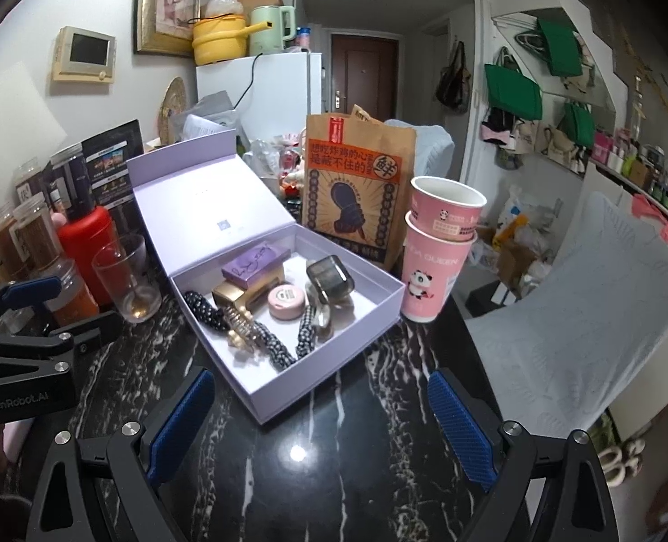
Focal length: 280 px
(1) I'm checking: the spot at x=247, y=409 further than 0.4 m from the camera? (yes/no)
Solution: No
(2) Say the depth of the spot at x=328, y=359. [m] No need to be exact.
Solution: 0.27 m
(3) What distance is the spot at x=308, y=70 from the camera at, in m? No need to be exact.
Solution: 0.87 m
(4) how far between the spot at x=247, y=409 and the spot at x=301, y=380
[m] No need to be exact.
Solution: 0.07 m
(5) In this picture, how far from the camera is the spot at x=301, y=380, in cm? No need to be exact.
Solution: 25 cm
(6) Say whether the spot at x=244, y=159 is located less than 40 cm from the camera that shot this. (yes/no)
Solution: No
